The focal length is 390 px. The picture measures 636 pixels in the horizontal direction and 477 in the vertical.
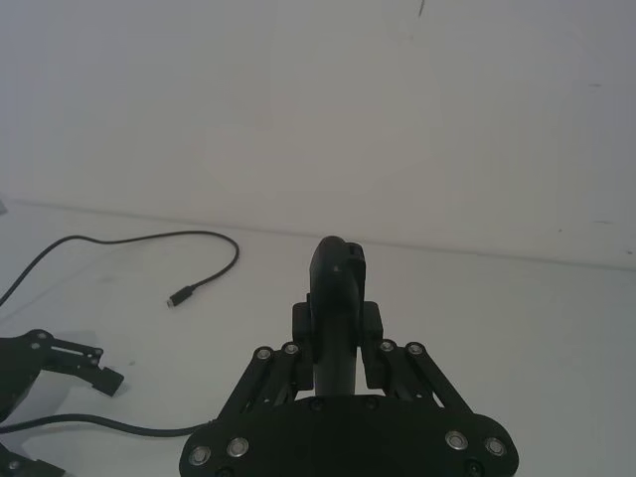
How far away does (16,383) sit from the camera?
0.262 meters

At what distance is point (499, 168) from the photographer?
52.7 centimetres

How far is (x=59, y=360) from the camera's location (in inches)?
11.62

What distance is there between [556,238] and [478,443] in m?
0.554

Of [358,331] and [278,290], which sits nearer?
[358,331]

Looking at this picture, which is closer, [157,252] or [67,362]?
[67,362]

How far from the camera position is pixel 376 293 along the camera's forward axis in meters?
0.477

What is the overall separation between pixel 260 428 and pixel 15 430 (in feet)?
0.990

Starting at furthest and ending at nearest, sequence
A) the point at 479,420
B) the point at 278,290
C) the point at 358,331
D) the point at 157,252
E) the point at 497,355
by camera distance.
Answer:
the point at 157,252 → the point at 278,290 → the point at 497,355 → the point at 358,331 → the point at 479,420

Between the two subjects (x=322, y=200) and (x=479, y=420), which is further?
(x=322, y=200)

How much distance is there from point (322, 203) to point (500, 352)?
1.045 ft

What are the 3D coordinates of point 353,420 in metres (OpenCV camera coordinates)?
(0.009, 0.050, 0.107)

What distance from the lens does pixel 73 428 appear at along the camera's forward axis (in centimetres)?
29.9

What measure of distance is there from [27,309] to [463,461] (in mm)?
496

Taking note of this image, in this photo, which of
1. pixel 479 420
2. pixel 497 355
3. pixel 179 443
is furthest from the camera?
pixel 497 355

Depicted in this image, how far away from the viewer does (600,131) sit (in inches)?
19.02

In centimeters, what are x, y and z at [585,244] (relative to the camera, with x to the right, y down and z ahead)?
(38.3, 0.9, 55.8)

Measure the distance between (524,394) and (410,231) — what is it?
11.41 inches

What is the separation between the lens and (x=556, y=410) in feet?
1.112

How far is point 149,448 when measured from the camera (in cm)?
28.6

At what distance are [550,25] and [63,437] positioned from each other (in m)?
0.620

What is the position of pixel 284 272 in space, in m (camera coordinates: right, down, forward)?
(-0.046, 0.045, 0.511)

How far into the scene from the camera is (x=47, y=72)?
1.857 ft
